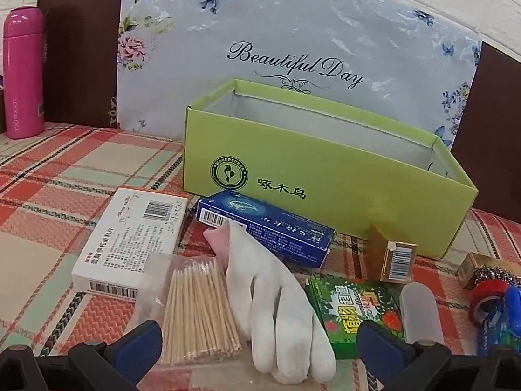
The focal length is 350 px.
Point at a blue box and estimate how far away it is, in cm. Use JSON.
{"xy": [268, 228], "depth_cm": 26.9}
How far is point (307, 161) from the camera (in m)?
0.295
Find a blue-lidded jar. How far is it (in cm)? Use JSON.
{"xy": [520, 330], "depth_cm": 19.1}
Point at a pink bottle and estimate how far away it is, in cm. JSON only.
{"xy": [23, 74], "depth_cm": 36.3}
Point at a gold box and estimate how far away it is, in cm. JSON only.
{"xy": [392, 258], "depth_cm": 23.6}
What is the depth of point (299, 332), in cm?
19.6
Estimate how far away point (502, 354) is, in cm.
7.9
